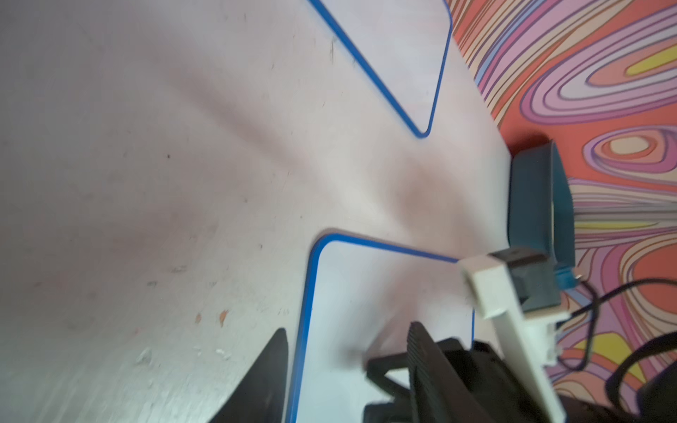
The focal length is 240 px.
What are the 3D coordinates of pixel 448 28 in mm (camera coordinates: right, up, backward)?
(158, 245, -343)

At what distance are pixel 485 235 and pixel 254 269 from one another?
1.284 feet

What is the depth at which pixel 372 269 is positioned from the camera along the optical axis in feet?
0.70

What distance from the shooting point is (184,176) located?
123mm

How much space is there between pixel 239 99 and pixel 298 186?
62 millimetres

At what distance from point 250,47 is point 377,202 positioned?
14.8cm

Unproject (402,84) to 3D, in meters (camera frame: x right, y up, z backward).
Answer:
(0.068, 0.126, -0.258)

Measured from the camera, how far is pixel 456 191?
33.6cm

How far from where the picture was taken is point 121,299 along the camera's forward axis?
105 mm

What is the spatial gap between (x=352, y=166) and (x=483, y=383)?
178mm

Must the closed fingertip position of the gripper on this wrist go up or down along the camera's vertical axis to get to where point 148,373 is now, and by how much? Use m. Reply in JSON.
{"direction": "down", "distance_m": 0.022}

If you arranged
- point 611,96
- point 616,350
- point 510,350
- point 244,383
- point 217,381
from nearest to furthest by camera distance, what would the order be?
point 244,383 → point 217,381 → point 510,350 → point 611,96 → point 616,350

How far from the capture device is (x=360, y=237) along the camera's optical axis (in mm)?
206

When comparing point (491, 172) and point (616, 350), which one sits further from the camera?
point (616, 350)

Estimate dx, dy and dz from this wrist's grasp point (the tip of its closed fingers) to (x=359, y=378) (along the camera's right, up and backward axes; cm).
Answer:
(1.6, -8.3, -10.2)

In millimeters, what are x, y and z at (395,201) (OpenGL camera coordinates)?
(56, 6, -240)

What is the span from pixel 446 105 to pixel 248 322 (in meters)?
0.34

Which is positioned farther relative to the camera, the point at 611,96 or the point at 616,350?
the point at 616,350

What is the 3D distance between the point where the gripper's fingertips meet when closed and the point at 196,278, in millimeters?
83

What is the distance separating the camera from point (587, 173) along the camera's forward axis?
22.66 inches

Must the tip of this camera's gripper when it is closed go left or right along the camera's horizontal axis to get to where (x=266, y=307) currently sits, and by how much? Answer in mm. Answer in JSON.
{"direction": "left", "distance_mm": 46}

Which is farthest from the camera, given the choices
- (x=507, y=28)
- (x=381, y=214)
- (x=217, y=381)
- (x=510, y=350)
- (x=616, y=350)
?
(x=616, y=350)

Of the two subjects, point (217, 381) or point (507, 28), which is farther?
point (507, 28)

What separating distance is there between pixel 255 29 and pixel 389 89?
0.451 ft

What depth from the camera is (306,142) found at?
0.569ft

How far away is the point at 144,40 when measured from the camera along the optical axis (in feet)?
0.38

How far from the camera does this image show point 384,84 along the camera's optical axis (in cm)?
23.7
